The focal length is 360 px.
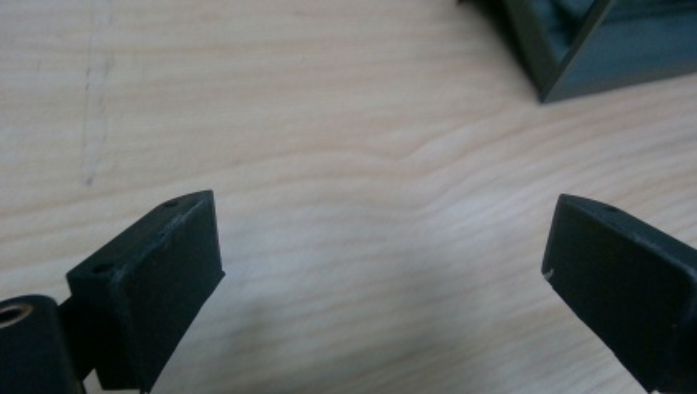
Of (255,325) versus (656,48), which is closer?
(255,325)

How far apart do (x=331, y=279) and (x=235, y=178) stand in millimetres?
57

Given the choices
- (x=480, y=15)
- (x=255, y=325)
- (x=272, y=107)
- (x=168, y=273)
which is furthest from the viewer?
(x=480, y=15)

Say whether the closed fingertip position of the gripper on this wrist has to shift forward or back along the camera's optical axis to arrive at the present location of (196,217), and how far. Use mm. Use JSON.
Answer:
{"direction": "back", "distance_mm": 34}

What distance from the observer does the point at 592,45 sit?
0.567 feet

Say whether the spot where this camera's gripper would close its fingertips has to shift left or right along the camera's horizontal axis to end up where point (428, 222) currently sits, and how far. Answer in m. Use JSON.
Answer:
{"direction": "right", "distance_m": 0.021}

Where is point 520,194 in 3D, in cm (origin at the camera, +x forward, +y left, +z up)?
(14.8, -7.1, 0.1)

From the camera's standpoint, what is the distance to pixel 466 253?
0.435ft

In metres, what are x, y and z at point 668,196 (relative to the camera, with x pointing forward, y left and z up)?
(0.152, -0.138, 0.001)

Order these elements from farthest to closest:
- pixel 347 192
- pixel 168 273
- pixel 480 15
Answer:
pixel 480 15 > pixel 347 192 > pixel 168 273

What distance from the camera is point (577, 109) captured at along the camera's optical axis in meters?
0.18

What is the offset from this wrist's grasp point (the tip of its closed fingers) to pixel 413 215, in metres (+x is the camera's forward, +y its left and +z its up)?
(0.026, -0.016, 0.000)

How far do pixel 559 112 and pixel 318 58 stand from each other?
124 millimetres

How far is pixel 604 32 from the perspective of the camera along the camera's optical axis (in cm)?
17.7

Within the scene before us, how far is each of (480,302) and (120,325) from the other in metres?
0.11

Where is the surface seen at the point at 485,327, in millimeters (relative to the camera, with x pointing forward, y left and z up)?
(119, -46, -44)

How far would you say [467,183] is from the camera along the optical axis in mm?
149

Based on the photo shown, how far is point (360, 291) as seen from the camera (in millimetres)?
122

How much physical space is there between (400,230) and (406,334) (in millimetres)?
38

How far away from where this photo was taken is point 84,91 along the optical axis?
0.16 m

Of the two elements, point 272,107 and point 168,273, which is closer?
point 168,273

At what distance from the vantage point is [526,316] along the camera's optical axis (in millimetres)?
122

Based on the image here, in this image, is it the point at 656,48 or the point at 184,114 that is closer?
the point at 184,114

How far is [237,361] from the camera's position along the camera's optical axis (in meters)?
0.11

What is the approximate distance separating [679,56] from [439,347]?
19.8 cm

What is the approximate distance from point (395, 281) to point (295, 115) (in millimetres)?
87

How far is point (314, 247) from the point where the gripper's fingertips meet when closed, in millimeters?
29
